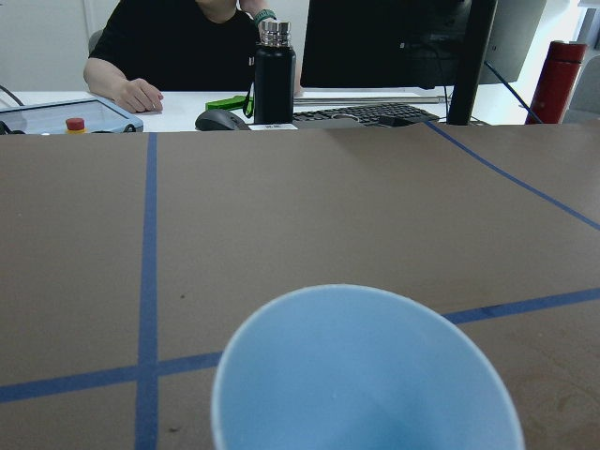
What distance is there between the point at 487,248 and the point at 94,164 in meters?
0.391

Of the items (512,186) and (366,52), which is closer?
(512,186)

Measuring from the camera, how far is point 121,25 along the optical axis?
1.030m

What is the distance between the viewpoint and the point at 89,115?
0.828m

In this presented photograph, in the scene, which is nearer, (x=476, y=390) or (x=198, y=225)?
(x=476, y=390)

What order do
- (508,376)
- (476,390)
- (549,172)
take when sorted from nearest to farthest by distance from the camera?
(476,390) → (508,376) → (549,172)

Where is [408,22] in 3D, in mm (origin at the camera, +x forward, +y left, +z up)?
(703, -176, 326)

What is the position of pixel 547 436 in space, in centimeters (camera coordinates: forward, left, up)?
(20.6, -11.8, -10.2)

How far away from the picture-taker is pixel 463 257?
342mm

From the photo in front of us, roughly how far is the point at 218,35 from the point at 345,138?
0.648m

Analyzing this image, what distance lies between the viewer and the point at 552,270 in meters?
0.335

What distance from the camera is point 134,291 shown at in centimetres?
27.9

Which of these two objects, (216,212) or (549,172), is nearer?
(216,212)

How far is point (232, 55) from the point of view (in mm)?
1095

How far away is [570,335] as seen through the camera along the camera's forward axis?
0.270 metres

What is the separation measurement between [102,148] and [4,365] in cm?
32.5

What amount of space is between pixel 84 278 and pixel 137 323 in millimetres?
62

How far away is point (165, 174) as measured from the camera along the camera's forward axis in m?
0.443

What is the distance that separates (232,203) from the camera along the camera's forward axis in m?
0.397

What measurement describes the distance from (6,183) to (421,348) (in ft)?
1.338

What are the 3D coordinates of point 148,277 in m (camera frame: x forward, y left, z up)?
(0.292, 0.103, -0.037)

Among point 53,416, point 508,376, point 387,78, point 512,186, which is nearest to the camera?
point 53,416

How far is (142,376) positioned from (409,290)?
17.8 cm
